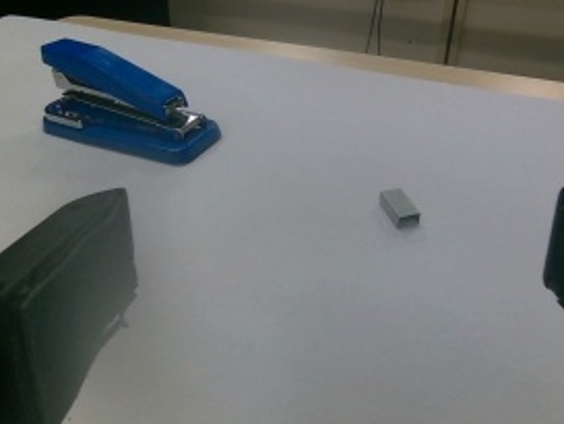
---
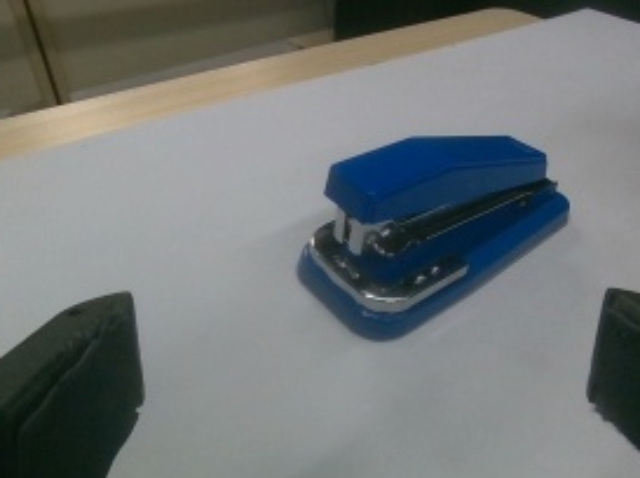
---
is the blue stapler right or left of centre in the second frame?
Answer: right
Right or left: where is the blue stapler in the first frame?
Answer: left
